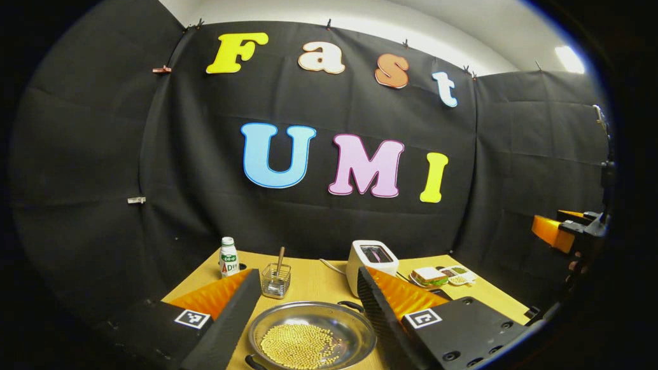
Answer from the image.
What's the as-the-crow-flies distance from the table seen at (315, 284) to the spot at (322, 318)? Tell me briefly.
About 21 centimeters apart.

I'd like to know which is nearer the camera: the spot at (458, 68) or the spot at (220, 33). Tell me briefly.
The spot at (220, 33) is the nearer one.

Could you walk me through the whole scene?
A gripper with orange and black fingers reaches toward a light wooden table holding a metal pan of small yellowish pieces, a white bottle, a clear container and a white appliance. Behind the table hangs a black cloth backdrop with colorful letters spelling "Fast UMI". Part of another orange and black device is visible at the right.

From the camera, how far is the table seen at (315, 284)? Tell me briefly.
Around 66 centimeters.

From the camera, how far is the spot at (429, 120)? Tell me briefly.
Depth: 101 centimeters.

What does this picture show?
It shows a gripper's view of a tabletop with a pan of small yellowish pieces and a few other items, in front of a black backdrop decorated with colorful letters.

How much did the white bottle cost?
Can't tell from the photo.

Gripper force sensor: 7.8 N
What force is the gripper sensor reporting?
The gripper force sensor reports 7.8 N.

